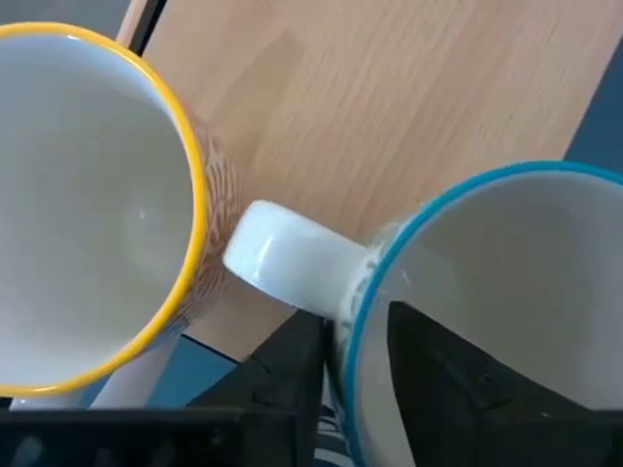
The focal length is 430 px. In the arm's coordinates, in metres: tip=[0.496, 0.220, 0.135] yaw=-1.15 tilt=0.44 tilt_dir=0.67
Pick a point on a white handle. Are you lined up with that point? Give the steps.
White handle: at (288, 255)
Going straight down, the gripper lands at: (357, 319)
Offset right in the picture ~ -0.013 m
Offset up in the picture ~ 0.015 m
Picture right, in the arm's axes = (cos(yaw), sin(yaw)) = (cos(-1.15), sin(-1.15)) = (0.408, -0.913)
Picture up, in the arm's axes = (-sin(yaw), cos(yaw)) = (0.913, 0.408)
Move = offset right * picture right + offset up * picture up = -0.013 * (0.408, -0.913) + 0.015 * (0.913, 0.408) = (0.008, 0.018) m
Target = tip + move = (0.496, 0.220) + (0.008, 0.018) = (0.504, 0.238) m
Distance to move = sqrt(0.008**2 + 0.018**2) = 0.01970 m
Lined up (within 0.02 m)? 0.01970 < 0.02, so yes
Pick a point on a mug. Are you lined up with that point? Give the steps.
Mug: at (555, 264)
Going straight down, the gripper lands at: (357, 319)
Offset right in the picture ~ 0.051 m
Offset up in the picture ~ 0.013 m
Picture right, in the arm's axes = (cos(yaw), sin(yaw)) = (cos(-1.15), sin(-1.15)) = (0.408, -0.913)
Picture up, in the arm's axes = (-sin(yaw), cos(yaw)) = (0.913, 0.408)
Move = offset right * picture right + offset up * picture up = 0.051 * (0.408, -0.913) + 0.013 * (0.913, 0.408) = (0.033, -0.041) m
Target = tip + move = (0.496, 0.220) + (0.033, -0.041) = (0.529, 0.179) m
Distance to move = sqrt(0.033**2 + (-0.041)**2) = 0.053 m
Lined up (within 0.02 m)? 0.053 >= 0.02, so no
